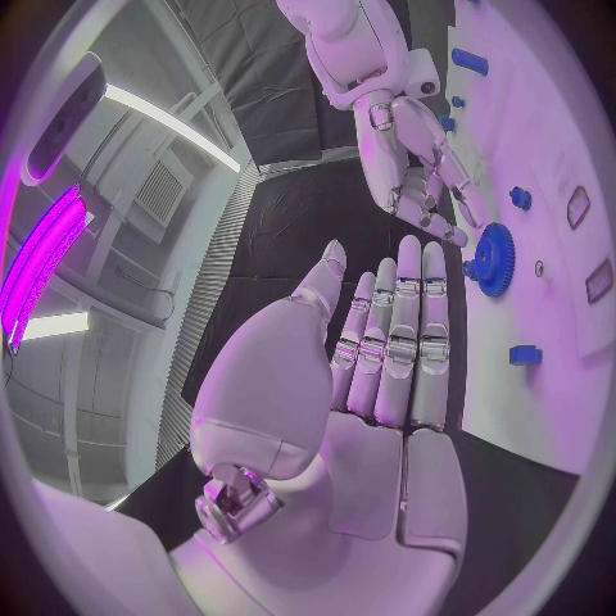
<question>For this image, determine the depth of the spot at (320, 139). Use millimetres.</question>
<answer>1019 mm</answer>
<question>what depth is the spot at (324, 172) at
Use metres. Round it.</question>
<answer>1.05 m</answer>
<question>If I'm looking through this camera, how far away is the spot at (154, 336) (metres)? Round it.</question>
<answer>1.32 m</answer>
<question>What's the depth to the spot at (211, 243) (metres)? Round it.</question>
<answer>1.46 m</answer>
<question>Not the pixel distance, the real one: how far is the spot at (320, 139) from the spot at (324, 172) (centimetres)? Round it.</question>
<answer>23 cm</answer>
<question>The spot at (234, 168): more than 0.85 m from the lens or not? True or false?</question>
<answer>True</answer>
